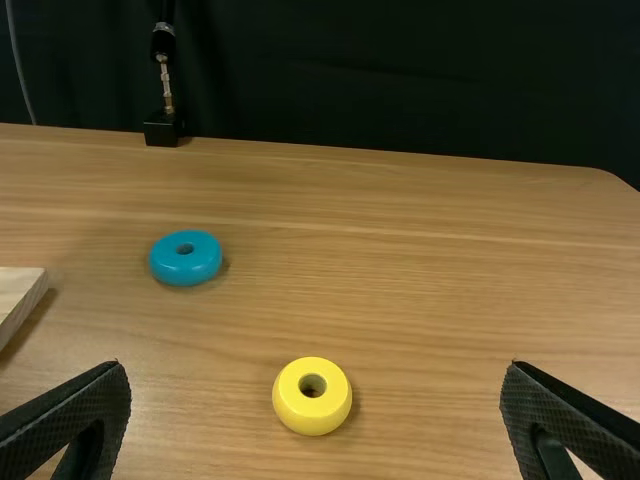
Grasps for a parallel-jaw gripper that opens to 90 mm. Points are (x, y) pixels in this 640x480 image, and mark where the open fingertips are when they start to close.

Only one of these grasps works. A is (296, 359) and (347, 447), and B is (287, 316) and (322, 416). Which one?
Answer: A

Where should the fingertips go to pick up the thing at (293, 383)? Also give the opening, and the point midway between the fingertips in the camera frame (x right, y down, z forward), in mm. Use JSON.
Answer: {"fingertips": [[256, 396], [366, 410]], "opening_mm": 70, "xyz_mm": [-2, 102, 244]}

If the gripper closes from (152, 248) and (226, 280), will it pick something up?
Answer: Yes

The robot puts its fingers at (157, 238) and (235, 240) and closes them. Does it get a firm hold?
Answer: No

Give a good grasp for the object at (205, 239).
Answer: [[137, 271], [233, 256]]

